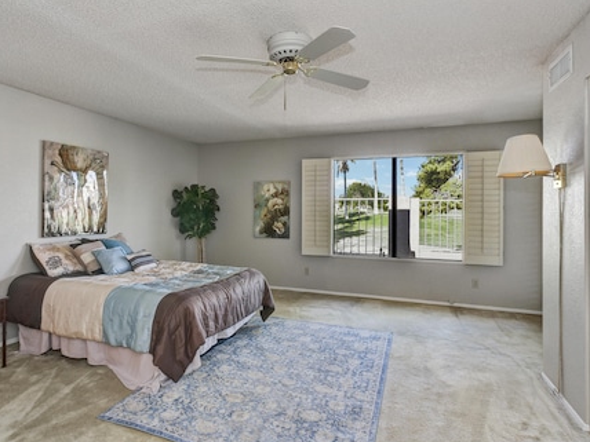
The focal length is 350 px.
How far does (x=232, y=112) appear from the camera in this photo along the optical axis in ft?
15.2

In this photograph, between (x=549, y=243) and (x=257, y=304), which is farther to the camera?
(x=257, y=304)

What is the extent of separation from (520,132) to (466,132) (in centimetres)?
67

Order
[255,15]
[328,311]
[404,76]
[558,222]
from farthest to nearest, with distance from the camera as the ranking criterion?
[328,311] → [404,76] → [558,222] → [255,15]

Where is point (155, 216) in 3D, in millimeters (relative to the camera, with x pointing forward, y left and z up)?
(5683, 2324, 78)

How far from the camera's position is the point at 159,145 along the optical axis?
226 inches

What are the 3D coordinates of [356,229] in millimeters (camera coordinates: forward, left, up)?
(6087, -1013, -127)

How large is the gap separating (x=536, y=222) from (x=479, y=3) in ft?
12.7

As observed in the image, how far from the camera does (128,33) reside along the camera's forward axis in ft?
8.23

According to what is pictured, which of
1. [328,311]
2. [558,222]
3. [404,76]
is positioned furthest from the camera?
[328,311]

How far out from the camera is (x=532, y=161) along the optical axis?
8.68 ft

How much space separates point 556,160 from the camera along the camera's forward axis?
2.87m

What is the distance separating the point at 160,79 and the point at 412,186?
13.3 feet

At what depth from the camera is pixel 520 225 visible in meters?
5.26

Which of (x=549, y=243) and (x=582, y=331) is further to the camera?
(x=549, y=243)

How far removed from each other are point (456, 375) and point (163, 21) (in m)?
3.68

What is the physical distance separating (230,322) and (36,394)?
1642 millimetres

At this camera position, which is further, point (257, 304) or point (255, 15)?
point (257, 304)

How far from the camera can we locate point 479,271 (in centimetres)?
545

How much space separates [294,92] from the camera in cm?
389

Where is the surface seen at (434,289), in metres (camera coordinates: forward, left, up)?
(5.64, -2.13, -1.05)

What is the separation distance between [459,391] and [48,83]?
475 cm

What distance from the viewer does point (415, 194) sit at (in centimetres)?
574
